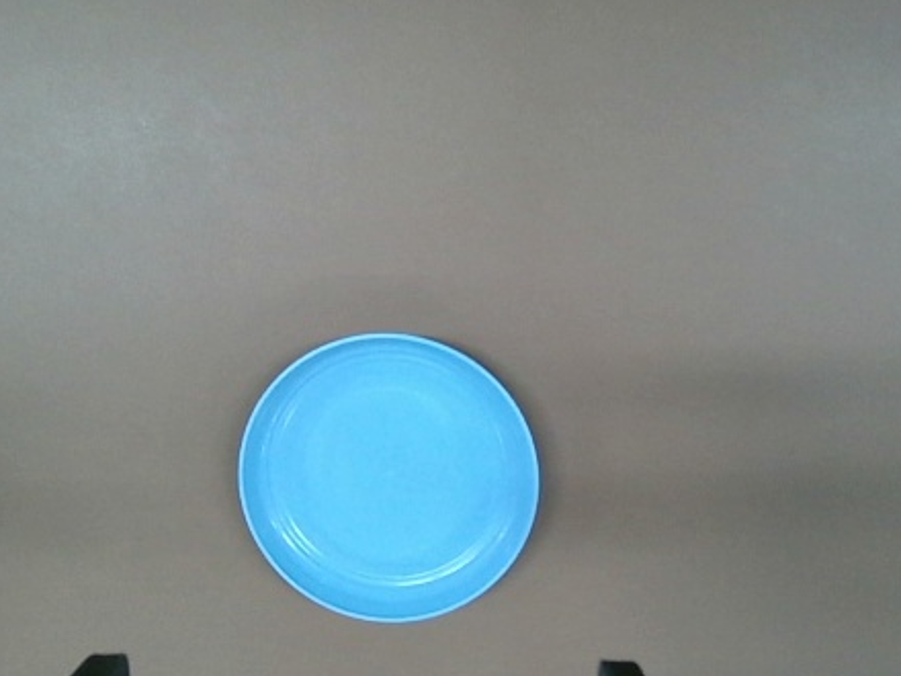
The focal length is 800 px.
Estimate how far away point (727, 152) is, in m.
0.493
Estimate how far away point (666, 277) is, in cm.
51.0
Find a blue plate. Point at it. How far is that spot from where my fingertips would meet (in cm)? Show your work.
Where the fingertips would meet: pixel (370, 674), depth ≈ 16.4 cm
Blue plate: pixel (388, 455), depth ≈ 53.9 cm
Forward = object depth - fingertip depth = 53.9 - 16.4 = 37.5 cm
Right of the fingertips ≈ -1.3 cm
Down from the fingertips ≈ -1.3 cm
Distance = √(forward² + right² + down²) = √(37.5² + (-1.3)² + (-1.3)²) = 37.5 cm
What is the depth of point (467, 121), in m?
0.500
